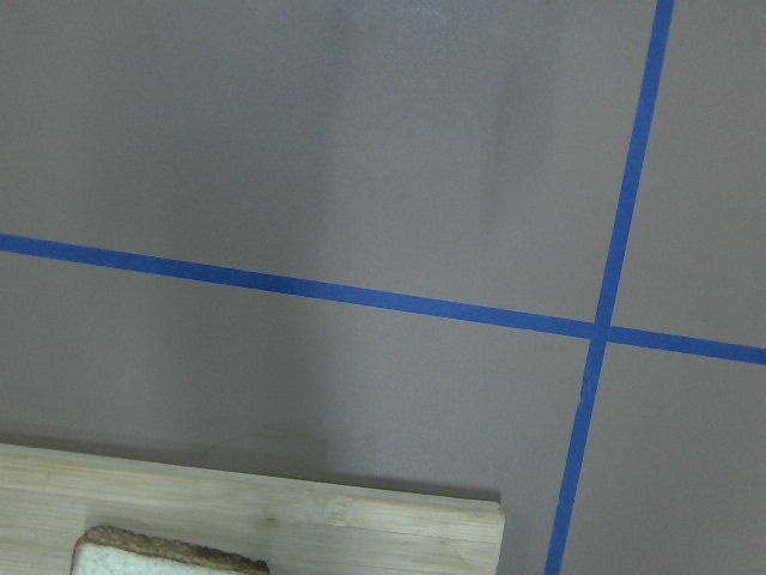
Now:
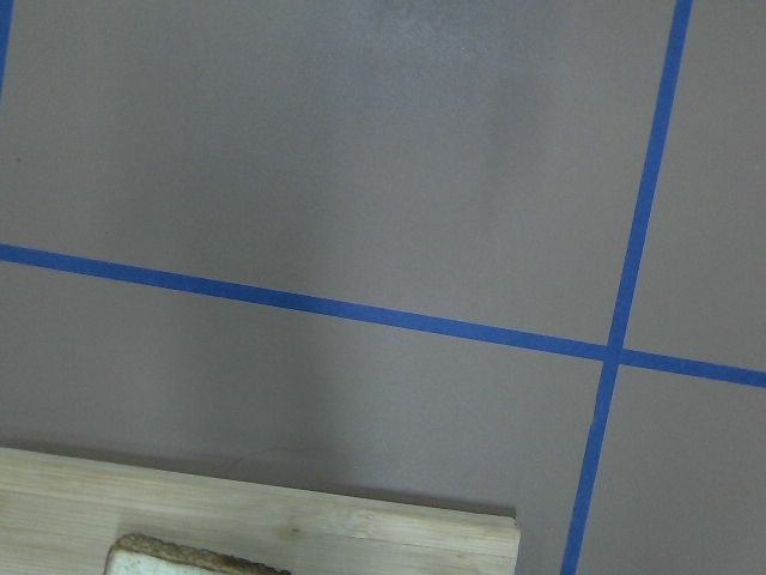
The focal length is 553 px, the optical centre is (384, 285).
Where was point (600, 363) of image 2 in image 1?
[587, 341]
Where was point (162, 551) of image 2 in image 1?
[131, 543]
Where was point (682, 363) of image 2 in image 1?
[673, 340]
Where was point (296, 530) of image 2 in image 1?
[271, 519]
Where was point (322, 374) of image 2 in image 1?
[296, 357]
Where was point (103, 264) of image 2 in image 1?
[62, 244]
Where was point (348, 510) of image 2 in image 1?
[326, 498]
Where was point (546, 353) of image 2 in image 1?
[530, 332]
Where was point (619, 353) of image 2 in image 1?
[607, 331]
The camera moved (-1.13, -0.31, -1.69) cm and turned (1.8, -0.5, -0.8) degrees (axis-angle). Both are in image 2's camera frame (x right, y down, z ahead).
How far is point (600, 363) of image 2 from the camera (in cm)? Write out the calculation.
Match in image 1: (587, 341)
Lens distortion: small
With the camera's turn undone = (587, 341) rotated by (-1.8, 0.5, 0.8) degrees = (592, 362)
Shift in x = 592 − 600 = -8 px, too small to triangulate
Estimated depth ≈ 35.0 cm
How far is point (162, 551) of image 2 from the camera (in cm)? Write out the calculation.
Match in image 1: (131, 543)
Lens distortion: small
With the camera's turn undone = (131, 543) rotated by (-1.8, 0.5, 0.8) degrees = (129, 560)
Shift in x = 129 − 162 = -33 px
Pixels from centre = 129 − 384 = -255 px
Depth = (focal length × move right − pixels from centre × move ahead) ÷ shift = (553 × (-1.13) − (-255) × (-1.69)) ÷ (-33) = (-624.89 − 430.95) ÷ (-33) = -1055.84 ÷ (-33) = 32.0 cm
